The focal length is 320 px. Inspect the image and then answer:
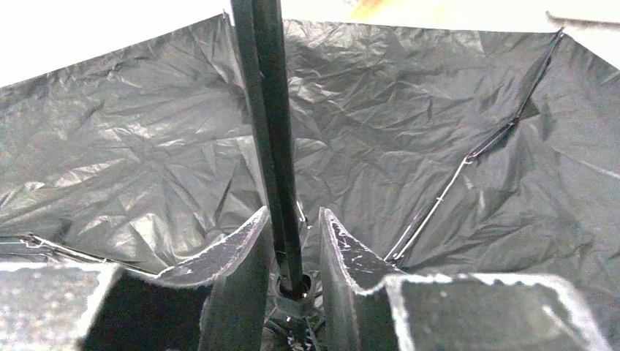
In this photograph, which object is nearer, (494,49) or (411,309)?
(411,309)

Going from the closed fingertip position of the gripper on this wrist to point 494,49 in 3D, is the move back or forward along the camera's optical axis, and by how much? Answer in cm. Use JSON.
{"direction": "forward", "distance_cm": 33.0}

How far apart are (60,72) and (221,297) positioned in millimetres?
459

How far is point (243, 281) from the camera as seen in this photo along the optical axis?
0.078m

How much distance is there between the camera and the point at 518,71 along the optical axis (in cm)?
44.7

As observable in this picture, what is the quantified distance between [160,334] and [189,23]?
0.529 metres

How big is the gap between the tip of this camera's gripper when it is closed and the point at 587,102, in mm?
454

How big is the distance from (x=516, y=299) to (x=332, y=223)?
0.286 feet

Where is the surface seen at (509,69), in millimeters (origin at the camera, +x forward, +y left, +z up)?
(453, -291, 157)

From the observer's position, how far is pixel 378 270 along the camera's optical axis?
78 mm

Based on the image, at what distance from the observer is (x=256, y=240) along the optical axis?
10.2cm

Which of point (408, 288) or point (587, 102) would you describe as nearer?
point (408, 288)

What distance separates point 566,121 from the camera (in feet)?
1.291

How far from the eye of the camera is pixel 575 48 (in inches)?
17.30

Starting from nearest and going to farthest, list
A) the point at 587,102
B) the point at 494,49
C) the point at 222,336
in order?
the point at 222,336, the point at 587,102, the point at 494,49

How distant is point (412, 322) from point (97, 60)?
497 millimetres

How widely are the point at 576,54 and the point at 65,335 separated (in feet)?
1.954

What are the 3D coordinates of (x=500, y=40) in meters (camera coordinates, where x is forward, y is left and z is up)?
(0.484, -0.296, 0.212)

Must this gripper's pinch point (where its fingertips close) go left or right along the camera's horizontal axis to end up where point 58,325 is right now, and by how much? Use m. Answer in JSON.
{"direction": "left", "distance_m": 0.019}

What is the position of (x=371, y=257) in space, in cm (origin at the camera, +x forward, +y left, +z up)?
(8.8, -1.7, -2.2)

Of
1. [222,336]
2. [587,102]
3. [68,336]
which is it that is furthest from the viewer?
[587,102]

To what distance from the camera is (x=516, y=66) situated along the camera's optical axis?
1.485 feet

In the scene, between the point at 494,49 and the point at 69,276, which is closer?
the point at 69,276

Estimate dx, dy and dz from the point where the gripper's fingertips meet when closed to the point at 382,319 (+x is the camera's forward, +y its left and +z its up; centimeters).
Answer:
(-11.5, -1.4, 0.2)

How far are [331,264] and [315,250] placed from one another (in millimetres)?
223

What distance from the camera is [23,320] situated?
1.22 inches

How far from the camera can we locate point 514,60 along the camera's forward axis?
0.460 meters
